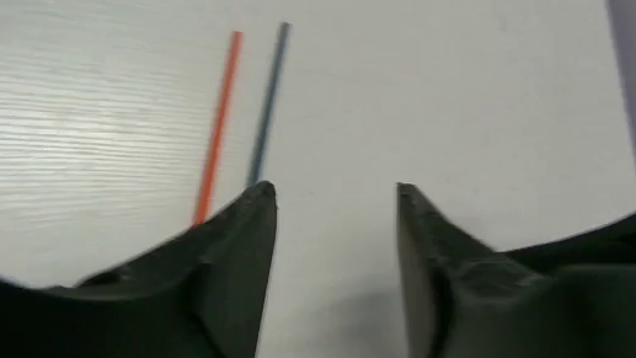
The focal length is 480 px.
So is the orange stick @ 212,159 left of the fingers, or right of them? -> Left
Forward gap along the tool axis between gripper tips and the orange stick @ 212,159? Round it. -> 0.10 m
